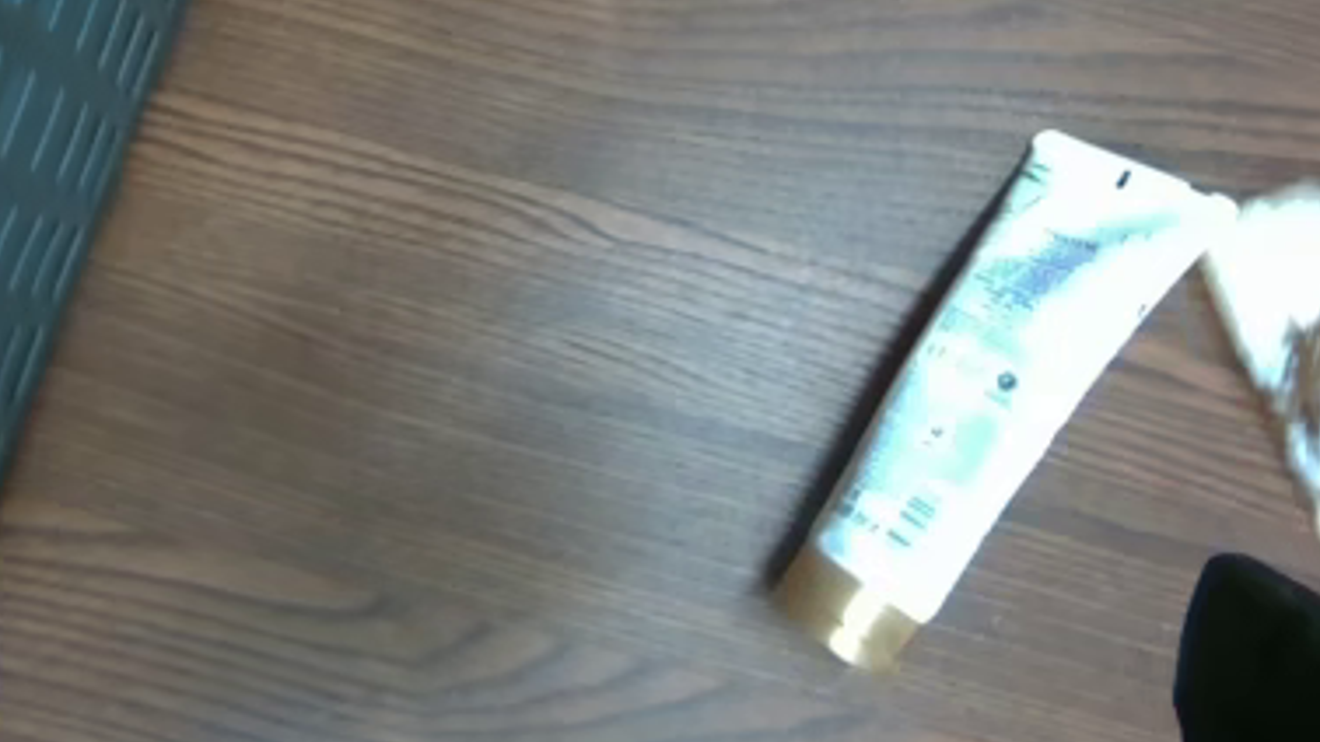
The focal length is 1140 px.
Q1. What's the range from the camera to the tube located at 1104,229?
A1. 41.0 centimetres

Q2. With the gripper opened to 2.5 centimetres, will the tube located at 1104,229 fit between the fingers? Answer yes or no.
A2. no

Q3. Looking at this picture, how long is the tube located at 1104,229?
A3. 20.9 centimetres

